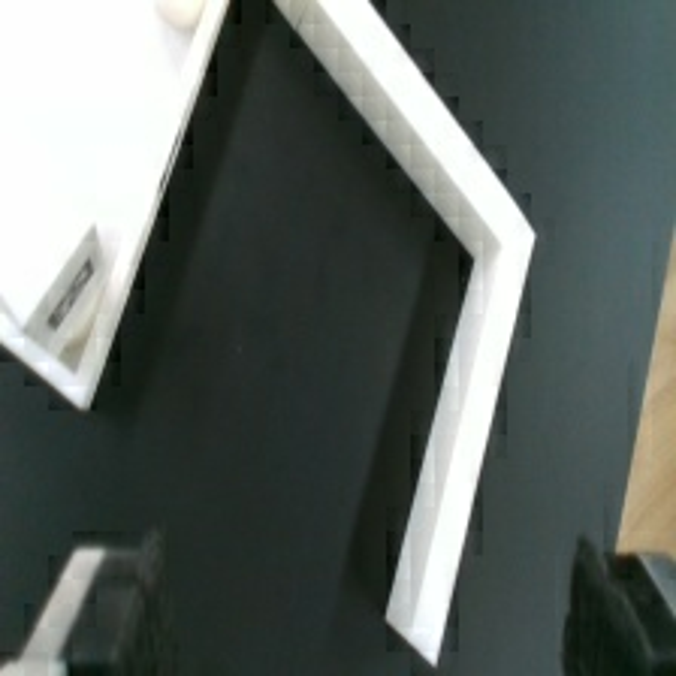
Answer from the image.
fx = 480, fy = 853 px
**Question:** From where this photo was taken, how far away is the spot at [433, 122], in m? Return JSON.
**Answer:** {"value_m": 0.294}

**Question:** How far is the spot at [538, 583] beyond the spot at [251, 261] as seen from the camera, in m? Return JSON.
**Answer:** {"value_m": 0.065}

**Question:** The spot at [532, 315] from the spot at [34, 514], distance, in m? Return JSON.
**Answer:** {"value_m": 0.320}

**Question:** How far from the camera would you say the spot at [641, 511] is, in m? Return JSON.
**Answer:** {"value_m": 1.451}

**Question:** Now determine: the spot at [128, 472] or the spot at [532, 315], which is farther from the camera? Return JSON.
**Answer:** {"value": "spot at [532, 315]"}

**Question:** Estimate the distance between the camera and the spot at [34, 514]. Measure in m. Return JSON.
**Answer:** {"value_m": 0.233}

